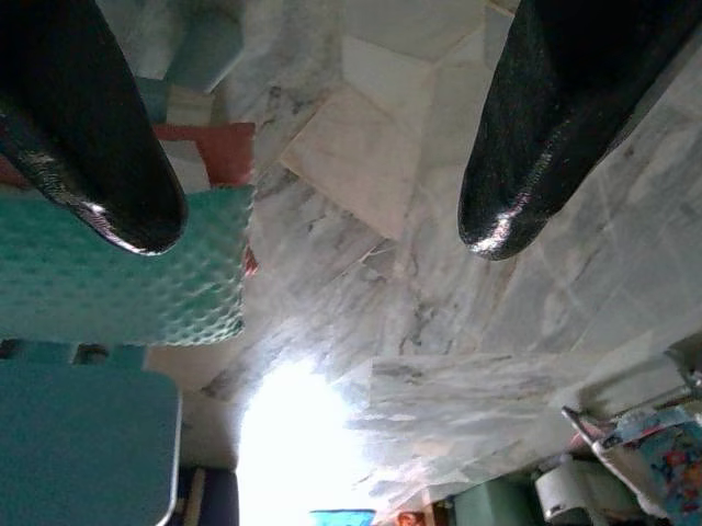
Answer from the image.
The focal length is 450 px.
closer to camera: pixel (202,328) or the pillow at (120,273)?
The pillow at (120,273).
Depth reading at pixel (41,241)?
441 millimetres.
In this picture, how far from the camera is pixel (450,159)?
941 millimetres.
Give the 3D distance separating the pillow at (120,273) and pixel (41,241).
78 millimetres.
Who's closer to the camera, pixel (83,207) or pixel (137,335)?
Pixel (83,207).
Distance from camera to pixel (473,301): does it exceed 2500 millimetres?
No.
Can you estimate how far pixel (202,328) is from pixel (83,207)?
511 millimetres.
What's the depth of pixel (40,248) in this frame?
442 millimetres.
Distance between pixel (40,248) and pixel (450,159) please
752 millimetres.
